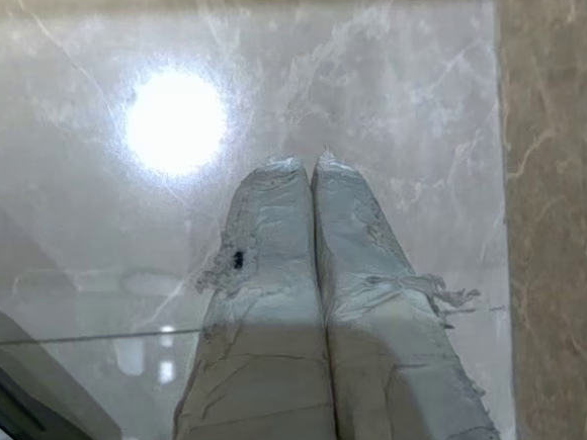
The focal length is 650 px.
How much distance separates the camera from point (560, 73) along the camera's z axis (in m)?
0.578

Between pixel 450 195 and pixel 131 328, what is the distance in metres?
0.352

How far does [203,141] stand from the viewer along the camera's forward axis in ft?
2.129

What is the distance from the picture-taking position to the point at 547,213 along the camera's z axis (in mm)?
614

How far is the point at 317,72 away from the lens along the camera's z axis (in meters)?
0.663

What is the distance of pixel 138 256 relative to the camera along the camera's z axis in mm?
644

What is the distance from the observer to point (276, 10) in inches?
25.79

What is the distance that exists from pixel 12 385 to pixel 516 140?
509 mm

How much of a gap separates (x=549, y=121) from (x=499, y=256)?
15.6 cm

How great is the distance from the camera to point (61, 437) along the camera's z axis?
48.8 cm

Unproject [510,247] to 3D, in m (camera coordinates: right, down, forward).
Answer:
(0.222, 0.029, 0.685)

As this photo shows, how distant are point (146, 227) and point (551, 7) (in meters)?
0.424

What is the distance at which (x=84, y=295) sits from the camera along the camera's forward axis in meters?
0.639

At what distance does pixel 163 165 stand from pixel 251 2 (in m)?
0.185

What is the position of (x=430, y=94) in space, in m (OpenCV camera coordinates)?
(0.139, -0.128, 0.679)

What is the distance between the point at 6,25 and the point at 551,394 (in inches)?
25.09

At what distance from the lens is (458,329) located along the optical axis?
0.690 m

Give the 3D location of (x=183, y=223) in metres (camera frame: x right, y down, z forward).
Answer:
(-0.111, 0.004, 0.649)
